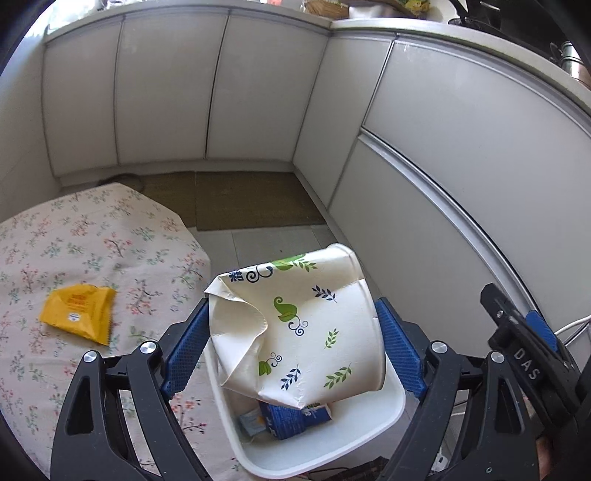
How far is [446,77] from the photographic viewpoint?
30.4 centimetres

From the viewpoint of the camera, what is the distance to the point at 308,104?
83.7 cm

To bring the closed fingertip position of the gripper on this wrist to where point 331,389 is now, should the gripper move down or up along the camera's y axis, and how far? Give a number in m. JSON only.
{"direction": "down", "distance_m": 0.034}

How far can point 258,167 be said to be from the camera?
3.312 feet

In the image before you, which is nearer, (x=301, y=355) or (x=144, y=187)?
(x=301, y=355)

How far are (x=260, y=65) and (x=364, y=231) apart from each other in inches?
27.74

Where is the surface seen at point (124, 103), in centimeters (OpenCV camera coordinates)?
(-63.1, -51.3, 54.4)

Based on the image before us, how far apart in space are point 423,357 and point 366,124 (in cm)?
63.9

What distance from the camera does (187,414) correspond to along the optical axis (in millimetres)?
162

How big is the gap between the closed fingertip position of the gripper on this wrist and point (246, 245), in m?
0.59

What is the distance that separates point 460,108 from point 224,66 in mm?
755

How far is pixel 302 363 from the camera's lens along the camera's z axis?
0.310ft

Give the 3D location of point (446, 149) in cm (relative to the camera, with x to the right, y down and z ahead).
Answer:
(30.3, -18.4, 35.7)

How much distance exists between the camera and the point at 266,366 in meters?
0.09

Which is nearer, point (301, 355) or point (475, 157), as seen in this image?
point (301, 355)

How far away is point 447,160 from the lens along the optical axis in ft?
1.18

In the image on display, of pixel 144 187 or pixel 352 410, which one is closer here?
pixel 352 410

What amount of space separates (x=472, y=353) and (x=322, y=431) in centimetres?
32.9

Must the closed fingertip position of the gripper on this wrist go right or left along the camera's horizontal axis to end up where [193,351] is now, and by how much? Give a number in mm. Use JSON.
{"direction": "left", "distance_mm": 42}

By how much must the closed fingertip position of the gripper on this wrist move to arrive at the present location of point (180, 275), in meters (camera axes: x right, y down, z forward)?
(-0.159, 0.012, 0.156)

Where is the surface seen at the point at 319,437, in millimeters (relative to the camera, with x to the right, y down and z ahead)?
(45, 360, 304)

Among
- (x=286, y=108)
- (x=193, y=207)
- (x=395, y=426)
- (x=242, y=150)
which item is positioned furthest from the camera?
(x=242, y=150)

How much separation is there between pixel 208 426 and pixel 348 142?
73.2 cm

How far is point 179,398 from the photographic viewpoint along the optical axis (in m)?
0.17

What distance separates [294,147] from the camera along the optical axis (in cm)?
98.2

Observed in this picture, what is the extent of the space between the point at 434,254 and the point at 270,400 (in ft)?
1.46

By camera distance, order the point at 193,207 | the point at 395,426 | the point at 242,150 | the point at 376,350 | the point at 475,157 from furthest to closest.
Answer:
the point at 242,150 → the point at 193,207 → the point at 395,426 → the point at 475,157 → the point at 376,350
